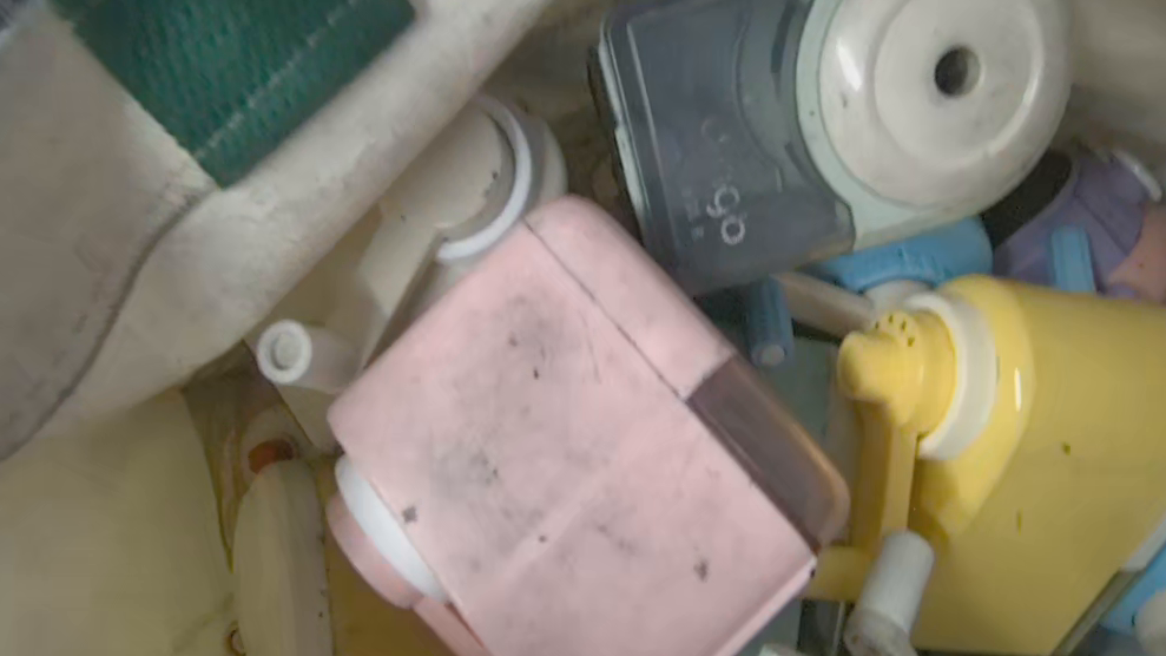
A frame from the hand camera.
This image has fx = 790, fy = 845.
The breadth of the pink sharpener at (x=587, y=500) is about 0.077 meters.
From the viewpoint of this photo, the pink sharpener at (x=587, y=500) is 0.138 meters away.
